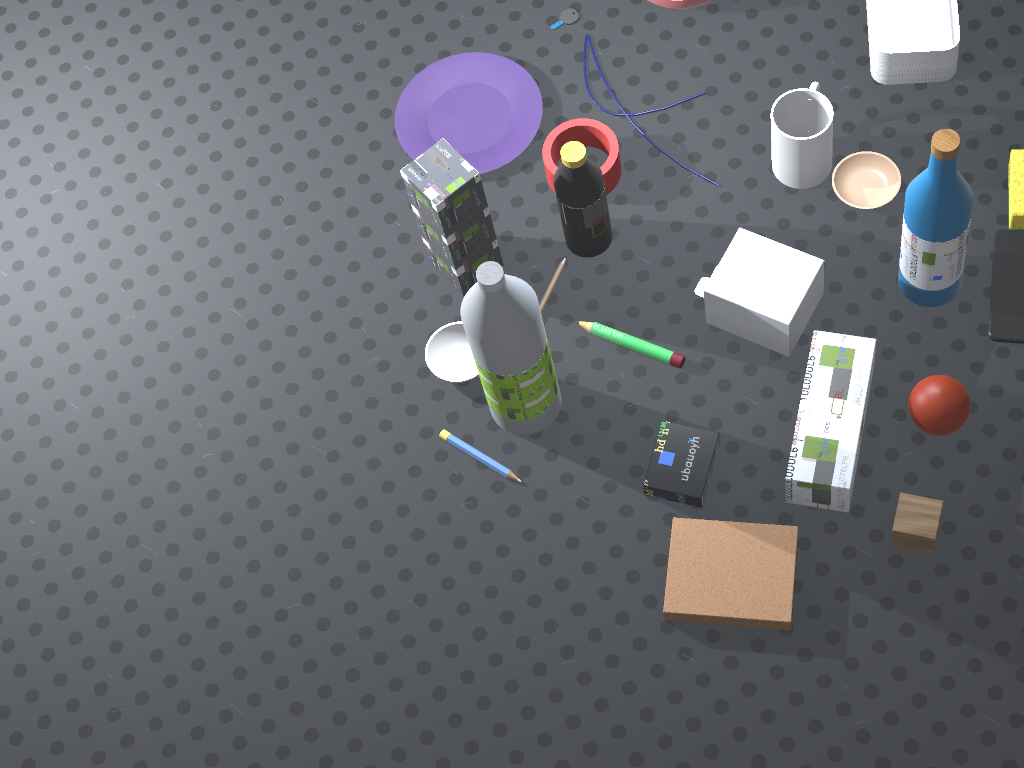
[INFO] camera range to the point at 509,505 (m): 2.31
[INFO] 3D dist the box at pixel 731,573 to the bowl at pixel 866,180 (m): 0.56
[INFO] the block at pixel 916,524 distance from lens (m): 2.18
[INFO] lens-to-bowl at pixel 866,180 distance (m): 2.44
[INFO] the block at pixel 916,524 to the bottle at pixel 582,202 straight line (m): 0.55
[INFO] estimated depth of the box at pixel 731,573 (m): 2.20
